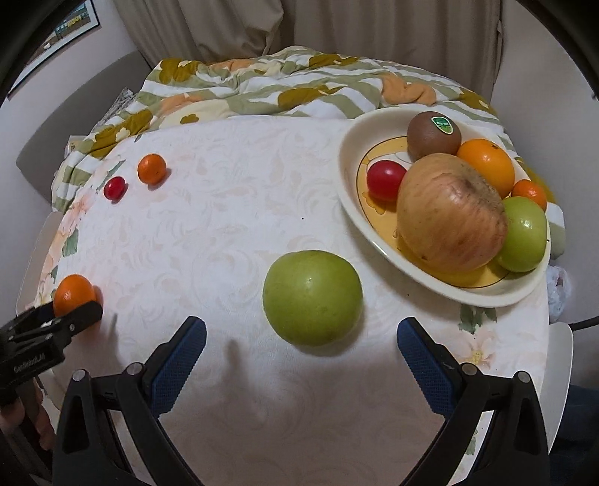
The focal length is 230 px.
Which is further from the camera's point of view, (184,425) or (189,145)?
(189,145)

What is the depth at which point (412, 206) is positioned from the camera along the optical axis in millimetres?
106

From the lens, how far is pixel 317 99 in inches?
17.90

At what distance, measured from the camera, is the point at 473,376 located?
0.056 metres

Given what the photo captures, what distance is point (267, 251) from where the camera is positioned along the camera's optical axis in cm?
16.3

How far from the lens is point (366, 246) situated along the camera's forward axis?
15.6cm

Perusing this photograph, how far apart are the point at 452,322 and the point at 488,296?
3.6 centimetres

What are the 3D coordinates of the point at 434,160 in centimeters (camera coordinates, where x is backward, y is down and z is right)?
(-10.1, -5.1, 7.2)

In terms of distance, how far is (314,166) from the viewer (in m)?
0.196

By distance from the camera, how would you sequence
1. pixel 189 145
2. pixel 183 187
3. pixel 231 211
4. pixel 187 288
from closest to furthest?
pixel 187 288 → pixel 231 211 → pixel 183 187 → pixel 189 145

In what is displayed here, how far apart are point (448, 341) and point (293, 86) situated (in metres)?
0.843

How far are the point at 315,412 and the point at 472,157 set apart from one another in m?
0.211

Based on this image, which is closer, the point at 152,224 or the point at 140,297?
the point at 140,297

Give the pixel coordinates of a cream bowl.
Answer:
(348,180)

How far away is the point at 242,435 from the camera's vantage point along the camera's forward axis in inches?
4.23

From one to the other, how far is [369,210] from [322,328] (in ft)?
0.327

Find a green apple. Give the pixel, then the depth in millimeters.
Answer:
[313,297], 97 millimeters

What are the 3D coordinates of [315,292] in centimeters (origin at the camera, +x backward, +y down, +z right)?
(-9.7, 1.6, 0.6)

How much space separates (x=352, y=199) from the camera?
0.439ft
